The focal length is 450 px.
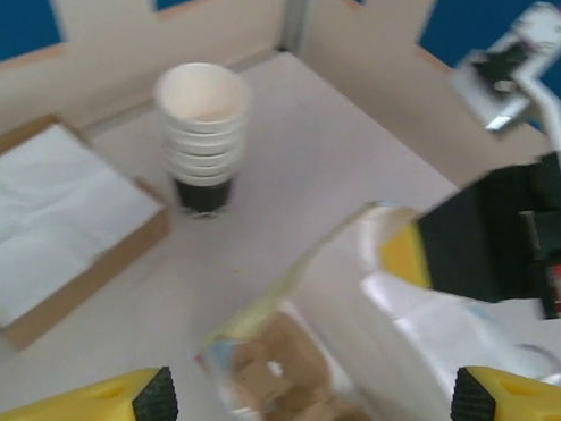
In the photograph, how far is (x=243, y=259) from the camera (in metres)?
0.561

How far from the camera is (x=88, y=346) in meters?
0.476

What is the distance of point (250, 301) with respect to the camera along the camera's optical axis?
529 millimetres

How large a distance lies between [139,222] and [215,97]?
0.166m

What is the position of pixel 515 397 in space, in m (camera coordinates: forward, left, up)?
(0.071, -0.039, -0.031)

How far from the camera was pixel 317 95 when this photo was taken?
0.761 m

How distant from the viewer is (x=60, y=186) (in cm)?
53.7

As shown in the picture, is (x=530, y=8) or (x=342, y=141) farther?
(x=342, y=141)

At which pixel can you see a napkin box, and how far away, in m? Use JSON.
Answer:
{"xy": [44, 225], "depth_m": 0.504}

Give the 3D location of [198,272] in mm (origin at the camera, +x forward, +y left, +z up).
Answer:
(542, 98, -75)

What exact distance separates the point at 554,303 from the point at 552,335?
1.538ft

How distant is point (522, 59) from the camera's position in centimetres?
20.2

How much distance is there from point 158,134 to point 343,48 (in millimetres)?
356

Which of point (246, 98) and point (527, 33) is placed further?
point (246, 98)

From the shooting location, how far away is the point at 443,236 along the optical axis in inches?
8.53

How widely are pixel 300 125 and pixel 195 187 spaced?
0.265m

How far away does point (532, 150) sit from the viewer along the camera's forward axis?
0.614 meters

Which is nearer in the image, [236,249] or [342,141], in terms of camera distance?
[236,249]
